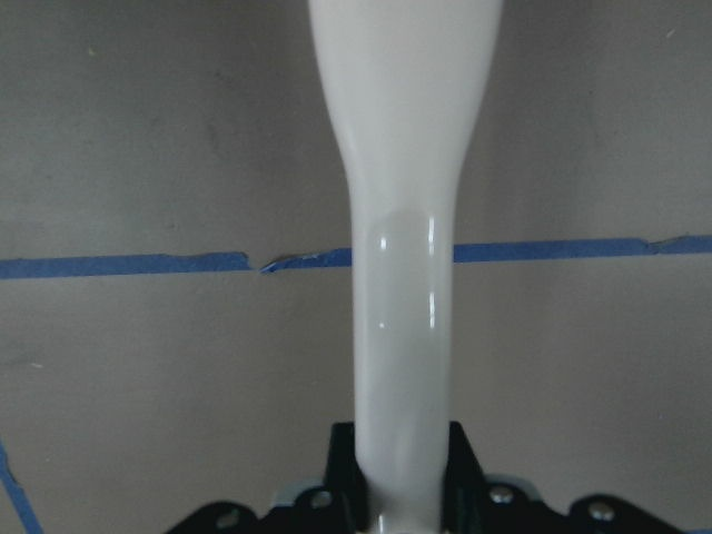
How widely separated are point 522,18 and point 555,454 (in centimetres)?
25.2

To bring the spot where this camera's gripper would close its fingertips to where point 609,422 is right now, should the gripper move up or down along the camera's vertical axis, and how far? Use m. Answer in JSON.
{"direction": "down", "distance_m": 0.035}

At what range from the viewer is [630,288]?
0.863 ft

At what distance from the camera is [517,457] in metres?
0.321

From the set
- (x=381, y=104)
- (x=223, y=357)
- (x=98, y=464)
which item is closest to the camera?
(x=381, y=104)

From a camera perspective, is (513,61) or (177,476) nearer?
(513,61)

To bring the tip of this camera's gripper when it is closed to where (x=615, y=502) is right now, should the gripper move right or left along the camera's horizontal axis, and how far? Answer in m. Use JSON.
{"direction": "right", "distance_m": 0.041}

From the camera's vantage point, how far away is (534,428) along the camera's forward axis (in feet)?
1.014

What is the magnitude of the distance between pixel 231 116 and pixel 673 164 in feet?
0.639

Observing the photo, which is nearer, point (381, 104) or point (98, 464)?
point (381, 104)

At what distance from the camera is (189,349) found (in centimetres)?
26.6

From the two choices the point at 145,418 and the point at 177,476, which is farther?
the point at 177,476

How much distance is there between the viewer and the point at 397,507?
12.4 cm

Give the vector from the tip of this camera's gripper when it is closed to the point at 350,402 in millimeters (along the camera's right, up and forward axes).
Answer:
(-16, -17, 130)

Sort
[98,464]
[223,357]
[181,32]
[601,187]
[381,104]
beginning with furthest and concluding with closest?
1. [98,464]
2. [223,357]
3. [601,187]
4. [181,32]
5. [381,104]

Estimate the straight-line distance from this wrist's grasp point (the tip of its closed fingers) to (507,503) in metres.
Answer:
0.054

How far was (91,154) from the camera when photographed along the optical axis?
214mm

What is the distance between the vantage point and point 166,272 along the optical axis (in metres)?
0.243

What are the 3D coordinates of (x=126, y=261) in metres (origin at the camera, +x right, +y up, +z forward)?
(-0.107, 0.003, 0.239)

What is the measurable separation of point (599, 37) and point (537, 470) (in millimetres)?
253

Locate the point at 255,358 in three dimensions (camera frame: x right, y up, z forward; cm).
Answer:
(-5.4, -4.7, 27.1)

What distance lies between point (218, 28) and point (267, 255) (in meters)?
0.098

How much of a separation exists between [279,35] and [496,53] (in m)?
0.085

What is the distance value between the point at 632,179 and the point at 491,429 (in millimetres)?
162

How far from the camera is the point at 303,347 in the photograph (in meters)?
0.270

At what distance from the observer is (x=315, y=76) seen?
0.673 ft

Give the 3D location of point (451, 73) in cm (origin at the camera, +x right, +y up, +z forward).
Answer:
(1.8, 3.8, 10.2)
